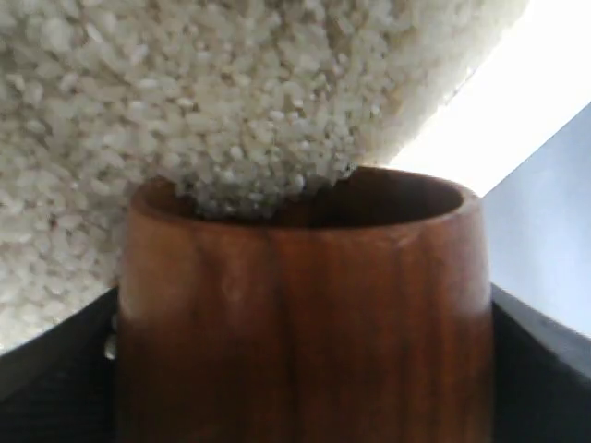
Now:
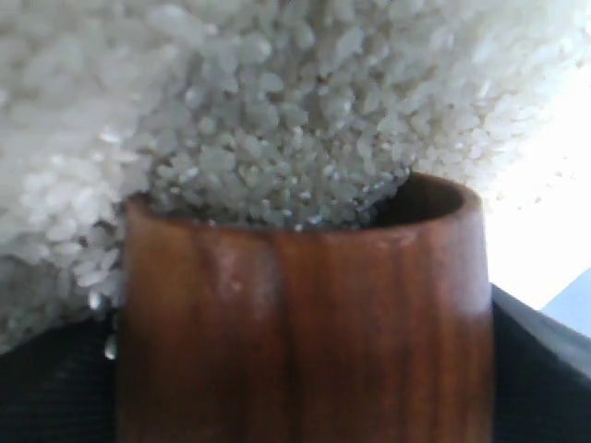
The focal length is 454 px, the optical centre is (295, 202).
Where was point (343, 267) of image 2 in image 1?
moved
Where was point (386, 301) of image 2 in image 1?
moved
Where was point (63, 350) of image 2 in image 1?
on the gripper
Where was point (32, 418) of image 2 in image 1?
on the gripper
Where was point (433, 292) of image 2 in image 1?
moved
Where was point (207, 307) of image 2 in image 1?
moved
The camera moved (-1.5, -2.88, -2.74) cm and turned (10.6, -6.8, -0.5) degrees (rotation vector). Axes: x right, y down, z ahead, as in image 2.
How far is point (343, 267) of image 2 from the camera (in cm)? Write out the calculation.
Match in image 1: it moved, so can't triangulate
Estimated depth ≈ 6.8 cm
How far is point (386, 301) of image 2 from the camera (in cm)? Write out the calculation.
Match in image 1: it moved, so can't triangulate
Estimated depth ≈ 7.0 cm
